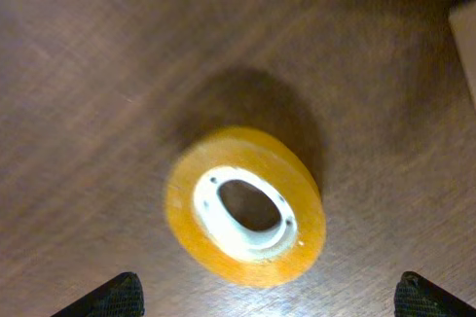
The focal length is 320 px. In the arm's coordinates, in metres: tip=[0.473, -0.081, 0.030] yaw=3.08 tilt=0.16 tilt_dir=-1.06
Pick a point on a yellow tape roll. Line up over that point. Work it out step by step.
Yellow tape roll: at (245, 205)
Spot straight below the gripper: (275, 248)
Offset right in the picture ≈ -0.014 m
Offset up in the picture ≈ 0.010 m
Picture right, in the arm's axes = (cos(yaw), sin(yaw)) = (cos(3.08), sin(3.08)) = (-0.998, 0.062)
Picture up, in the arm's axes = (-sin(yaw), cos(yaw)) = (-0.062, -0.998)
Move = offset right × picture right + offset up × picture up = -0.014 × (-0.998, 0.062) + 0.010 × (-0.062, -0.998) = (0.013, -0.011) m
New position = tip + move = (0.473, -0.081) + (0.013, -0.011) = (0.486, -0.092) m
Length of the move = √(0.013² + (-0.011)²) = 0.017 m
Lined up before the move (within 0.02 m)? 0.017 < 0.02, so yes
